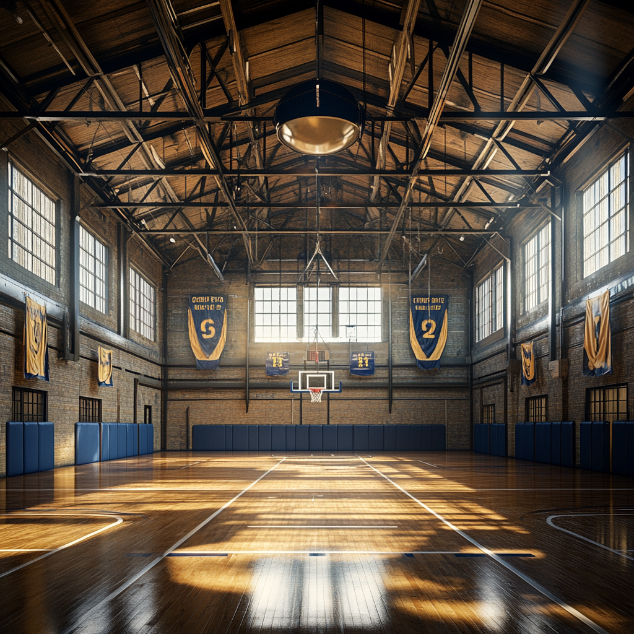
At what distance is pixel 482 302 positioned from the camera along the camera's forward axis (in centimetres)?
3297

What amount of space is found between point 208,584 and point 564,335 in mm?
18066

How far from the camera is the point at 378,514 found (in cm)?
1066

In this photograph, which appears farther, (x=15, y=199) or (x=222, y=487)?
(x=15, y=199)

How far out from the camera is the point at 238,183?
78.5 ft

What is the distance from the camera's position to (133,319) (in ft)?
98.0

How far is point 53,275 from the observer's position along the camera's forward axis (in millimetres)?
20781

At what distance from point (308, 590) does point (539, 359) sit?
19944 mm

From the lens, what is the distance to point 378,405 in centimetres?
3419

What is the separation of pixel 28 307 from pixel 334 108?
36.0 feet

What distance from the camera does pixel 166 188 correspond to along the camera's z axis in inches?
1046

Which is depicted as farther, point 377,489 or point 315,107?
point 377,489

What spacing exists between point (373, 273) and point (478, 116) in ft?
62.3

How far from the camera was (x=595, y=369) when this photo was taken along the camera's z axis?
713 inches

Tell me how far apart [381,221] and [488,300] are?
6.62 metres

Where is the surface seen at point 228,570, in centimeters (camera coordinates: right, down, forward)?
(-91, 260, 659)

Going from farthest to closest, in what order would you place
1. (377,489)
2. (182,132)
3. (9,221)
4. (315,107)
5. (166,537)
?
(182,132), (9,221), (377,489), (315,107), (166,537)

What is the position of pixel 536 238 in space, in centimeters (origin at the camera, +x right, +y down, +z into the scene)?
(855, -308, 2502)

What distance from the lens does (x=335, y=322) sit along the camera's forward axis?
34.8 m

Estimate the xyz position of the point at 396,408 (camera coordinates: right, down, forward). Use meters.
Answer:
(4.24, 4.86, 34.19)

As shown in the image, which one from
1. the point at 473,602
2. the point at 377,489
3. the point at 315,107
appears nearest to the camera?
the point at 473,602

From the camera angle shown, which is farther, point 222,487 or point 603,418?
point 603,418

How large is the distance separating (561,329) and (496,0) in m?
10.9
